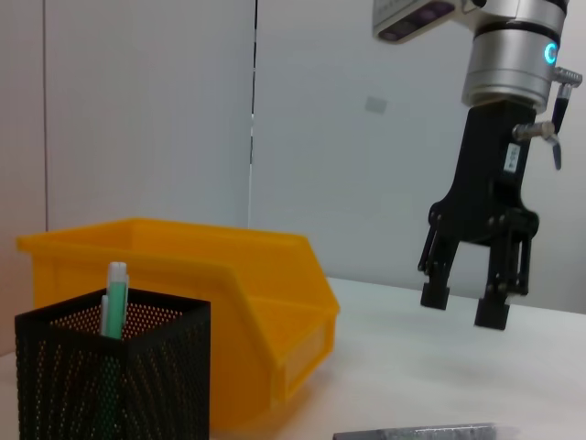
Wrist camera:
Q: Depth of the point at (340, 315) from the viewer? Report lengths in cm. Number only.
A: 65.4
Q: Along the viewing direction, how far away is the point at (23, 77)? Report lengths in cm. Number only.
A: 49.7
Q: How much farther into the scene does the point at (558, 324) lie than the point at (253, 334)? Report lengths in cm. Number only.
A: 30.1
Q: distance camera the point at (315, 91)
Report lengths in cm. Number only.
A: 82.5
Q: I want to know how far the point at (181, 213) is from the camera. Report lengths in cm. Number only.
A: 72.3
